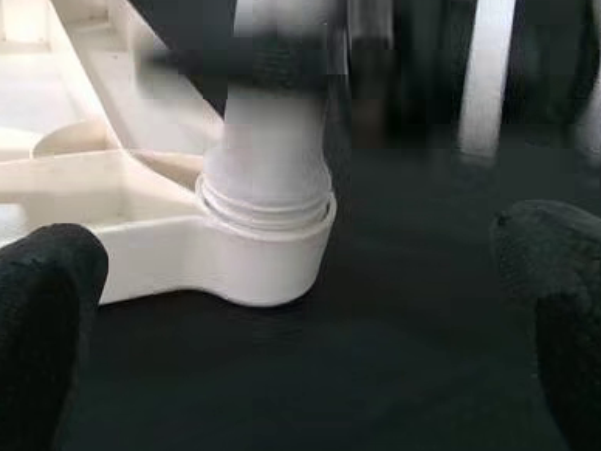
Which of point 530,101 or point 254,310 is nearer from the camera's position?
point 530,101

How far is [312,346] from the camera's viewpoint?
22.4cm

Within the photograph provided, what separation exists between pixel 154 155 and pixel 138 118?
0.09m

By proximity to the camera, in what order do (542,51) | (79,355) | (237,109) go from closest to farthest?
(79,355), (542,51), (237,109)

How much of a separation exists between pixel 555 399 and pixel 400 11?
5.07 inches

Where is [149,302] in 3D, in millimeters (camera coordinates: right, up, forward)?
(-56, -29, 234)

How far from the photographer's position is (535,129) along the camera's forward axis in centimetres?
17.6

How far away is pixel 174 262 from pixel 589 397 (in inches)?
6.85

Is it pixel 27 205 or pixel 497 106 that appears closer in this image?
pixel 497 106

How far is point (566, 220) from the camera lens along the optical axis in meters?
0.09

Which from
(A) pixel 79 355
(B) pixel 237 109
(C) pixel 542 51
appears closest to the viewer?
(A) pixel 79 355

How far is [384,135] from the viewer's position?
0.19 metres

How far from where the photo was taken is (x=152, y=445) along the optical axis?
0.18 m

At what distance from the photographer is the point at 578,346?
78mm

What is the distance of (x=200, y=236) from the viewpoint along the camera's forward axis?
0.23m

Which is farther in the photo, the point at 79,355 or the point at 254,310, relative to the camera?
the point at 254,310

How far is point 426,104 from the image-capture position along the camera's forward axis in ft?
0.60

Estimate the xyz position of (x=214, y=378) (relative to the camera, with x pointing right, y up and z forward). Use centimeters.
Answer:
(-2.8, -5.0, 20.7)

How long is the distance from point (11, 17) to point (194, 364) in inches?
10.81

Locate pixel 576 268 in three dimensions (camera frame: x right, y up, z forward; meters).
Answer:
(0.034, -0.005, 0.080)

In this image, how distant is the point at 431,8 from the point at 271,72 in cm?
5.3

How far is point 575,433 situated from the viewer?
3.18 inches
